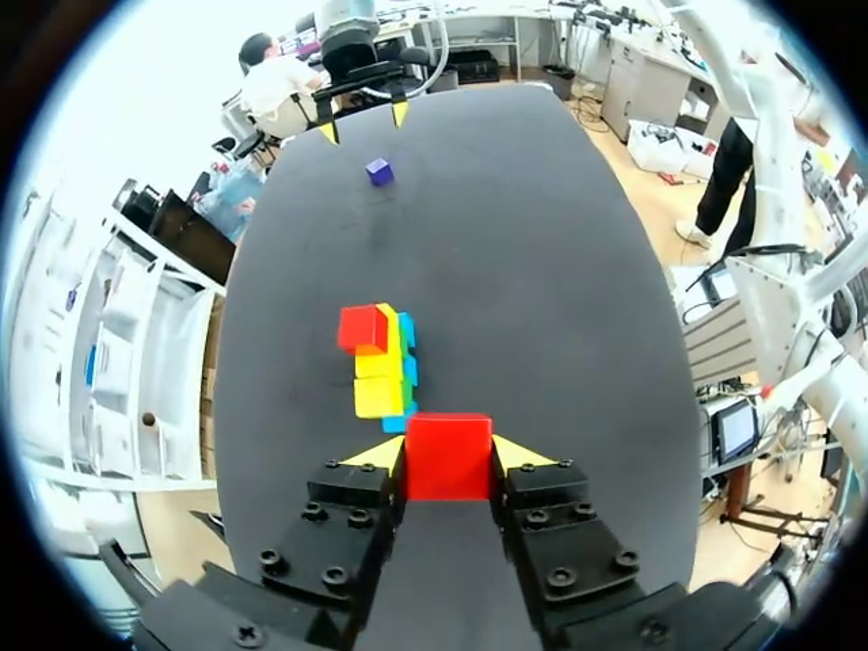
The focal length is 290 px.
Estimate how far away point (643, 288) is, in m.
0.296
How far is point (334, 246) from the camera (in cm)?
38.8
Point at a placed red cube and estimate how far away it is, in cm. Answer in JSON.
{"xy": [448, 446], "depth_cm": 9.8}
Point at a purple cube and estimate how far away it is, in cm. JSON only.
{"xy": [381, 172], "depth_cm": 39.1}
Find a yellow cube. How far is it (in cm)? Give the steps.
Location: (377, 399)
Endpoints: (378, 377), (378, 418)
Apparent size = 418 - 377 = 41 px
Physical size ~ 3.2 cm
Depth = focal length * physical size / apparent size = 290 * 3.2 / 41 = 22.6 cm
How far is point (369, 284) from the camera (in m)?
0.355
